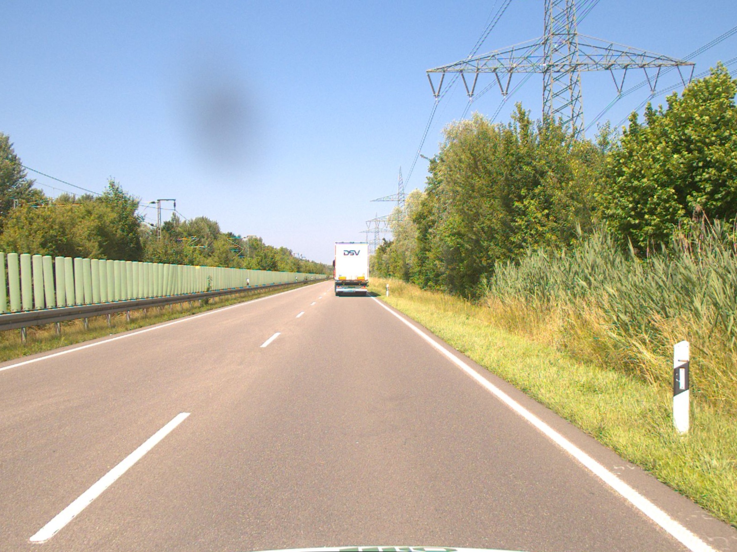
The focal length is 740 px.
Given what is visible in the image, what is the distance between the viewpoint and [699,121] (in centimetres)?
1670

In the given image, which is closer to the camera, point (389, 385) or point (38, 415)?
point (38, 415)

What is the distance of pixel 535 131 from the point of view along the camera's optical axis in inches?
1290

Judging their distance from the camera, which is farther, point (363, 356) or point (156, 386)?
point (363, 356)

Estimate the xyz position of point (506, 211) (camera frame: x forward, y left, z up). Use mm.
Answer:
(33018, -6106, 2730)

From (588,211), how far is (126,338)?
666 inches

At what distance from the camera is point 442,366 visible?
1255 cm

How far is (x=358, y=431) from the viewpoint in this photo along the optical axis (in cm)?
728

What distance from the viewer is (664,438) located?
6.58m

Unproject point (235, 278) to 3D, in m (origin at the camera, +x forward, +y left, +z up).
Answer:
(47.59, 8.56, -0.18)

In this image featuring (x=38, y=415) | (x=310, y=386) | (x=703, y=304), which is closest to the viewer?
(x=38, y=415)

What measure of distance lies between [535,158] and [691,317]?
2101 centimetres

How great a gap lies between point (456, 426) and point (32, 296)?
12.4m

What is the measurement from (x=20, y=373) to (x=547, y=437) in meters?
8.58

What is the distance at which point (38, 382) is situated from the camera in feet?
35.3

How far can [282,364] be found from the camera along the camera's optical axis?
1273 cm

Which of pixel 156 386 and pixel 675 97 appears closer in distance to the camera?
pixel 156 386

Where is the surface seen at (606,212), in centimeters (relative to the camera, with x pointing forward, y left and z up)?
(1969, -629, 160)

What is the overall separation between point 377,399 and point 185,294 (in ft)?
77.2

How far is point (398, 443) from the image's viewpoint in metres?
6.79

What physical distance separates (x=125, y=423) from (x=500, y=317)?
14.9 m

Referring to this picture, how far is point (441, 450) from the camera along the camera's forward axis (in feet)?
21.5

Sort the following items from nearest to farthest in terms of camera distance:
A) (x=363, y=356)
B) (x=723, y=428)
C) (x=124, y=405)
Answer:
(x=723, y=428) < (x=124, y=405) < (x=363, y=356)
